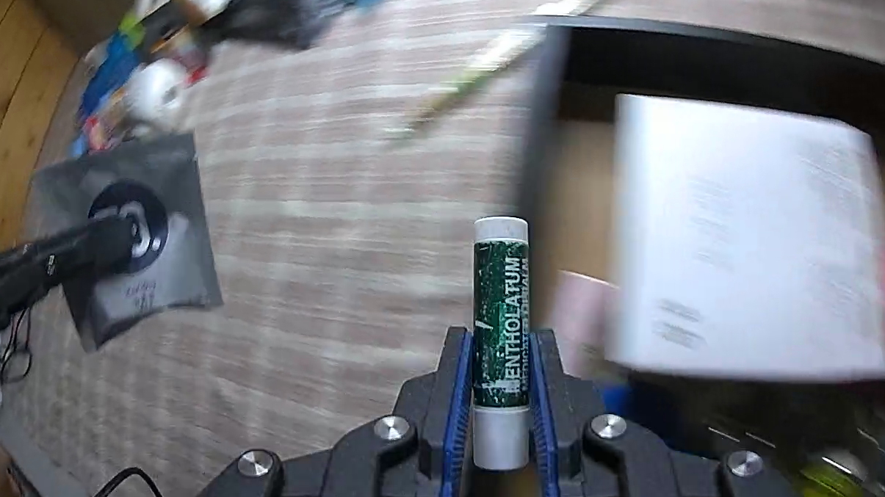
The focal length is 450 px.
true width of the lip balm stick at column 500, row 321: 1.4 centimetres
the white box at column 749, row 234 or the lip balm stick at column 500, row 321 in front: The lip balm stick
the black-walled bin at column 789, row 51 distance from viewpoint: 17.4 centimetres
